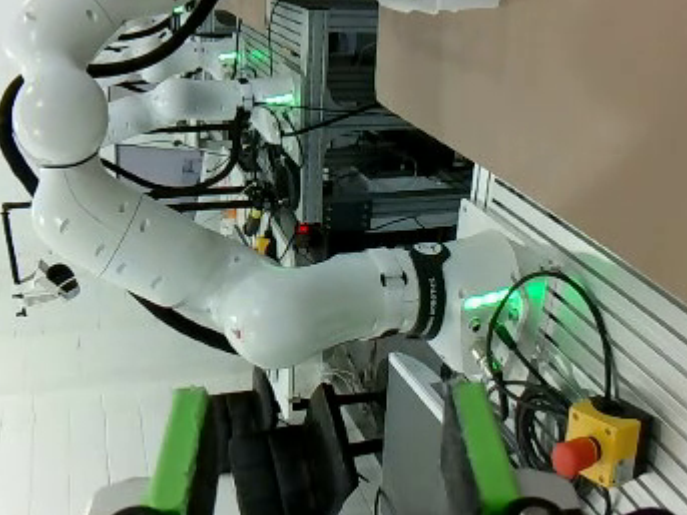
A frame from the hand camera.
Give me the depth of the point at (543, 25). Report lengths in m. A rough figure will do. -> 0.6
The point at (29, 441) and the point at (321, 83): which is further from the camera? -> point at (29, 441)
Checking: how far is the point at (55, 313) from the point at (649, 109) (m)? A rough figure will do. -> 4.0
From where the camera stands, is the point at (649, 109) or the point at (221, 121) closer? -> point at (649, 109)
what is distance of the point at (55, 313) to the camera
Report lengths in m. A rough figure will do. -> 4.0
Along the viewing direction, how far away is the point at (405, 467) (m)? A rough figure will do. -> 1.2
